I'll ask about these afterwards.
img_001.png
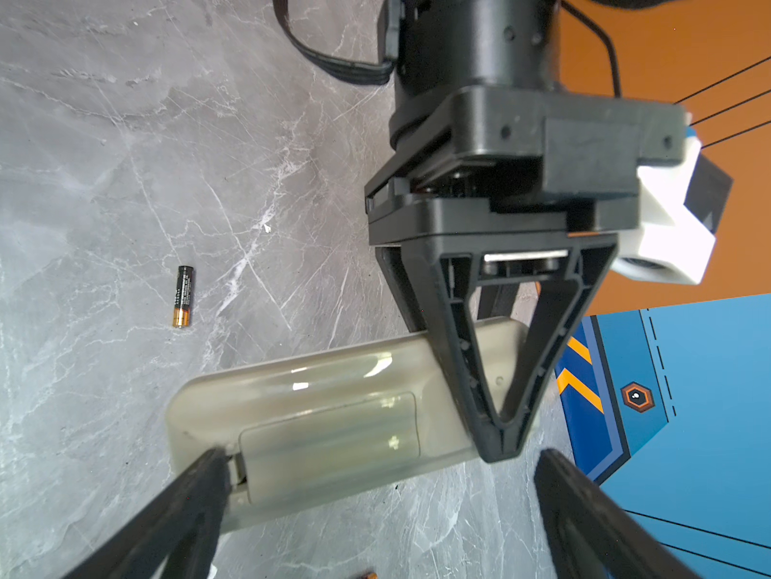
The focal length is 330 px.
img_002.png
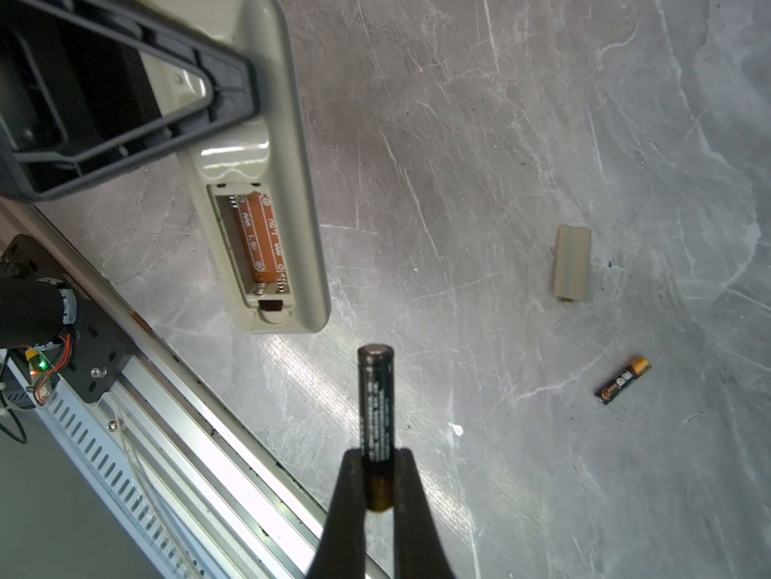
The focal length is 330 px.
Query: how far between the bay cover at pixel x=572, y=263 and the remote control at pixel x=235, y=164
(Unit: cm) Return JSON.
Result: {"answer_cm": 24.6}
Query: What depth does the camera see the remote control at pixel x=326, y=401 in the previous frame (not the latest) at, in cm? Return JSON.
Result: {"answer_cm": 10.3}
